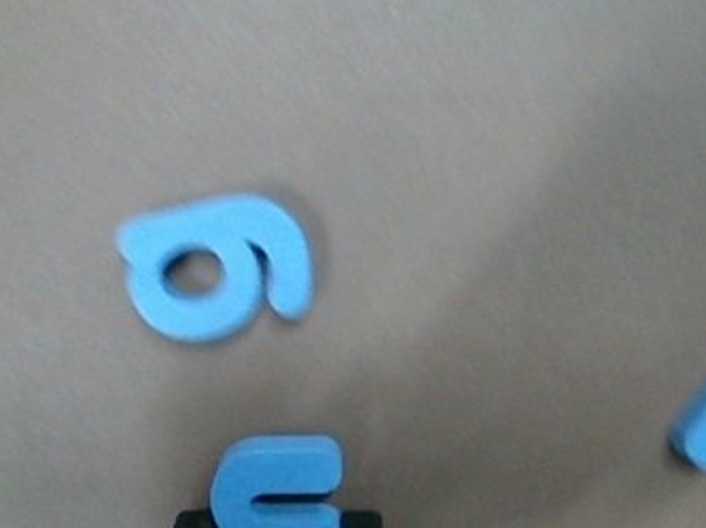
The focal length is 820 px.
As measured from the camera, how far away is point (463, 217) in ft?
0.500

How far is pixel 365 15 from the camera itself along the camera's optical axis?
0.487 ft

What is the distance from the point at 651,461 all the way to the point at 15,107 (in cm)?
13.7

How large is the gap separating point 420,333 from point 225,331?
36 mm

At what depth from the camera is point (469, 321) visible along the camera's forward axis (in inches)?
6.08

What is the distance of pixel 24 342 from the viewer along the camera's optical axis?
0.155m

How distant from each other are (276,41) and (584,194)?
0.207 feet

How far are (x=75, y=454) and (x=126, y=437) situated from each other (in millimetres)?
11

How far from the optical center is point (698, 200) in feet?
0.500

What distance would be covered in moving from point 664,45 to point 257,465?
4.16 inches

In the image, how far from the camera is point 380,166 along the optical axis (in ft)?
0.497

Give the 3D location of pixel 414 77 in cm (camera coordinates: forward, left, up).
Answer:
(15.0, -1.1, 3.4)

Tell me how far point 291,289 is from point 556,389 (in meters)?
0.054

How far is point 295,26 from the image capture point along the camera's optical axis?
14.9 cm

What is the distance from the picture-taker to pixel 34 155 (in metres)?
0.151

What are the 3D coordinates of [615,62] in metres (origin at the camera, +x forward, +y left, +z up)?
(0.150, -0.048, 0.037)

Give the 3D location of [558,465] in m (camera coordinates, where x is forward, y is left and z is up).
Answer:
(0.157, -0.039, -0.038)

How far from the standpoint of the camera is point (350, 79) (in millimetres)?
150
